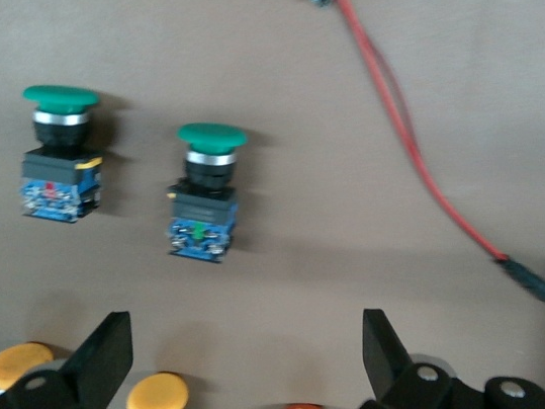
If a vertical crop line were drawn between the yellow-capped button seen at (162, 391) and the green-capped button seen at (59, 99), which side, right or left, should you keep to retain the yellow-capped button seen at (162, 391)?
[1] right
[2] left
Answer: [1]
In a swap of the green-capped button seen at (59, 99) and the yellow-capped button seen at (162, 391), is the green-capped button seen at (59, 99)'s trip across the image toward the right or left?
[1] left
[2] right
Answer: [2]
